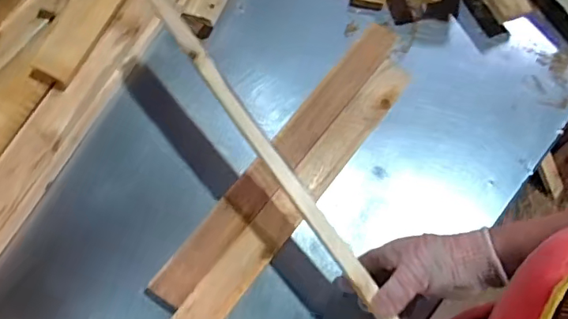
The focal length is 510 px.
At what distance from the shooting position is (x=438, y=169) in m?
0.719

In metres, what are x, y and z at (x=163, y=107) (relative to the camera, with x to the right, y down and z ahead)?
(-0.178, -0.076, 0.746)

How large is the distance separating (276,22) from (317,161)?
0.877ft

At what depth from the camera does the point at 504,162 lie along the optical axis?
28.83 inches

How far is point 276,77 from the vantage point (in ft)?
2.605

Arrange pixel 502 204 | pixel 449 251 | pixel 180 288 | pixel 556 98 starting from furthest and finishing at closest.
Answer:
1. pixel 556 98
2. pixel 502 204
3. pixel 180 288
4. pixel 449 251

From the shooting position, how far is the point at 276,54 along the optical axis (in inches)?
32.07

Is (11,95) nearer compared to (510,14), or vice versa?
(11,95)

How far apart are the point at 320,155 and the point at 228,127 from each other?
5.27 inches

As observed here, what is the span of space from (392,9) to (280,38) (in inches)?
7.52

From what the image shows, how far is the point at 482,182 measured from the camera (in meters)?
0.718

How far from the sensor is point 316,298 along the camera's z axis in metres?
0.636

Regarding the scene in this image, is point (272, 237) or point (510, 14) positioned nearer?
point (272, 237)

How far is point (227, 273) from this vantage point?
620 millimetres

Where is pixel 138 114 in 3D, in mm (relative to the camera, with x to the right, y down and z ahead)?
(-204, -63, 710)

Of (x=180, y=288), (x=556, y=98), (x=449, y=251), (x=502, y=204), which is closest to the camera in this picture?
(x=449, y=251)

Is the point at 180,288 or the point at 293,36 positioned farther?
the point at 293,36

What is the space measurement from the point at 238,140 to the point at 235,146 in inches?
0.39

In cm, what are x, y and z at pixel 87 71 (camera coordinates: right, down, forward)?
(-27.2, -12.2, 69.8)

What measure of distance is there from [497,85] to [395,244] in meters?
0.363

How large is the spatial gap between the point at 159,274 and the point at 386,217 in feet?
0.994

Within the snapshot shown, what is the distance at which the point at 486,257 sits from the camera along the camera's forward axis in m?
0.512

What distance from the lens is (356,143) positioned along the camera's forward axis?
713 mm
